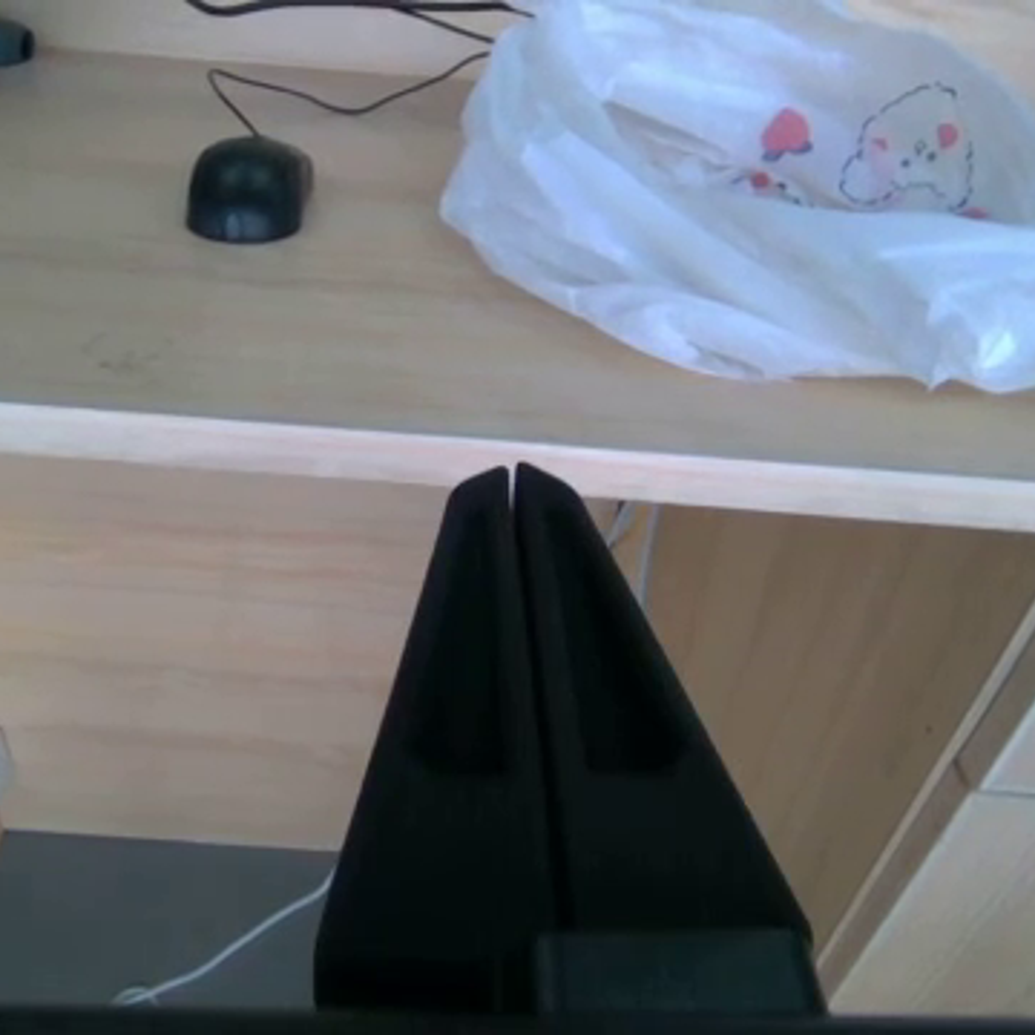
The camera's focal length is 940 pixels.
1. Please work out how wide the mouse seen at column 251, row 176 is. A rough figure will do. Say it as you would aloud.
Five centimetres.
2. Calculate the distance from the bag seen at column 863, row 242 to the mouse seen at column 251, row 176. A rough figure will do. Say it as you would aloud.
Twenty-six centimetres.
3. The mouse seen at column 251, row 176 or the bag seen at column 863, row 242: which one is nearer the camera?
The bag.
